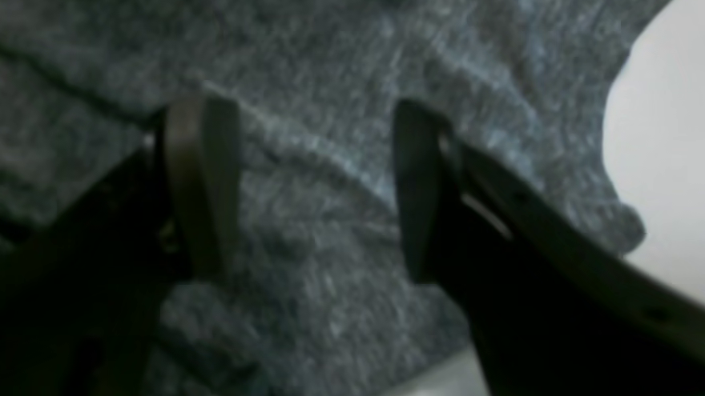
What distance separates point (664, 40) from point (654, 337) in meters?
0.172

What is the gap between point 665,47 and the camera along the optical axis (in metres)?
0.177

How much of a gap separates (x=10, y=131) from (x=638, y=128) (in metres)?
0.225

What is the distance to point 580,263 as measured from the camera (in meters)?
0.064

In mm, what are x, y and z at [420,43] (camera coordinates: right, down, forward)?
(24, -57, 159)

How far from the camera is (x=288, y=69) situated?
0.152 m

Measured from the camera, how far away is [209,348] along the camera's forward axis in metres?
0.137

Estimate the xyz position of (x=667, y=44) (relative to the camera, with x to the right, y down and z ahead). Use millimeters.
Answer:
(122, -60, 177)

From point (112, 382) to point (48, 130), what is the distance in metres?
0.106

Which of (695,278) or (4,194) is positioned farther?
(695,278)

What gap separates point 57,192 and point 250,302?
0.234 feet

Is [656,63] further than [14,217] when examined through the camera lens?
Yes

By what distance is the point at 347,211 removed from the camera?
0.495 feet

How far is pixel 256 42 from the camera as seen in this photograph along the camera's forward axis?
150 mm

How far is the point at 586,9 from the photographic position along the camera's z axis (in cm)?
17.1

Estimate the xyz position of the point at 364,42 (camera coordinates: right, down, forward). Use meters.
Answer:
(0.004, -0.057, 0.157)

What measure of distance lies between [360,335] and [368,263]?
0.023 metres

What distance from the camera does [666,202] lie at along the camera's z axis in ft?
0.563

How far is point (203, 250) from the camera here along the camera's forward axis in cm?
8.4

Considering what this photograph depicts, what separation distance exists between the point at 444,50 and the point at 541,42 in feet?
0.125
